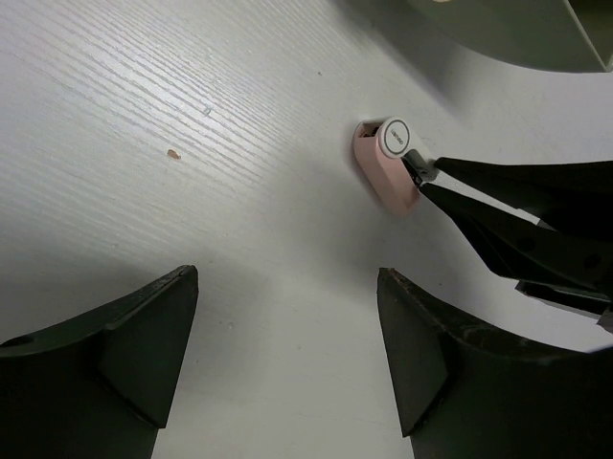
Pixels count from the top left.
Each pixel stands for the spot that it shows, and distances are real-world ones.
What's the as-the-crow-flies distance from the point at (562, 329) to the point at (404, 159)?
approximately 14.0 inches
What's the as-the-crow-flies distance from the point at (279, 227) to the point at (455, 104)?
approximately 6.8 inches
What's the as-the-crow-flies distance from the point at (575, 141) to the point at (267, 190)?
approximately 13.8 inches
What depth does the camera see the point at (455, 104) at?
approximately 11.4 inches
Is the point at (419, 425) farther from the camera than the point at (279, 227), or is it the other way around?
the point at (279, 227)
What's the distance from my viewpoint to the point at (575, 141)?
approximately 15.1 inches
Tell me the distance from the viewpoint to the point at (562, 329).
approximately 17.4 inches
